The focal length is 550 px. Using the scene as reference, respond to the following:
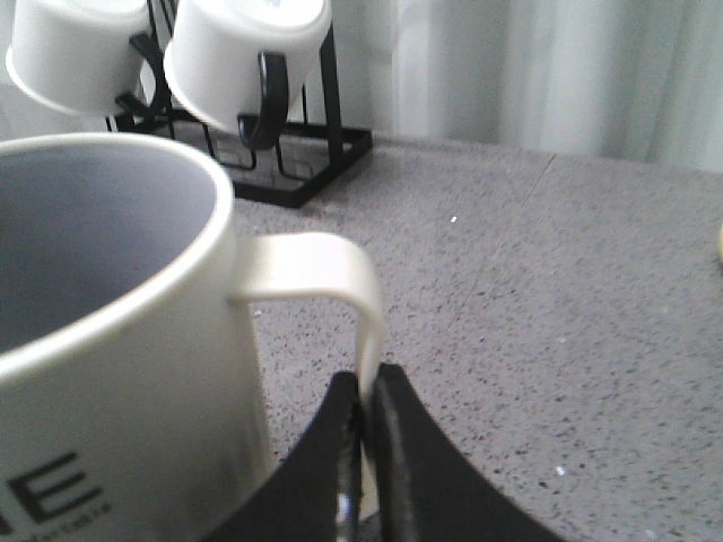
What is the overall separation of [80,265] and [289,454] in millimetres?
62

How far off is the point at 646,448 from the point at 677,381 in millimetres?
40

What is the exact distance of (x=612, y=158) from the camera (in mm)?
433

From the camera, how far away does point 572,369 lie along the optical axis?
229 millimetres

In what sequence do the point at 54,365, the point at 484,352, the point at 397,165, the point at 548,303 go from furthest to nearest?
the point at 397,165 → the point at 548,303 → the point at 484,352 → the point at 54,365

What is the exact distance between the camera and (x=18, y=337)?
112 millimetres

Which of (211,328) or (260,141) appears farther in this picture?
(260,141)

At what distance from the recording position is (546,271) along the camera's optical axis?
29.1 centimetres

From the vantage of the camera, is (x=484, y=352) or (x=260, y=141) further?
(x=260, y=141)

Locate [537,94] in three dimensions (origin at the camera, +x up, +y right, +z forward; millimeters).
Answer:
(131, 136, 442)

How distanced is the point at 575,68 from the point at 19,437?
43.9cm

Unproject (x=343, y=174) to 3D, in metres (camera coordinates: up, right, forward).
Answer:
(0.065, -0.017, 0.426)

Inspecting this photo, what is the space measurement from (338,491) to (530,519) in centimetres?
2.4

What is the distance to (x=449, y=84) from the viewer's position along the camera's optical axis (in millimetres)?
459

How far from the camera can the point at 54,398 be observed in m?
0.063

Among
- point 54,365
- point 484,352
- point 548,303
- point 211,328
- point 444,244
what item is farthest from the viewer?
point 444,244

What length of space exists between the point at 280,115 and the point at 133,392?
0.701 feet

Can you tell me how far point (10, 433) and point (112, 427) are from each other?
12 millimetres

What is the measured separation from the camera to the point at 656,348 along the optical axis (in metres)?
0.235

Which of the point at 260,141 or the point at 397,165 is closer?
the point at 260,141

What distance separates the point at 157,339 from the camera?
0.072 meters

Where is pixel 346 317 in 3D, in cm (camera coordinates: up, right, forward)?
(-2.9, -1.0, 27.2)

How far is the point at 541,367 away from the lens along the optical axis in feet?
0.757
